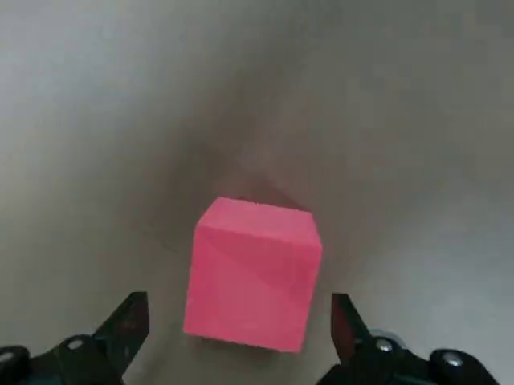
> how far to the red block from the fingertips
0.037 m
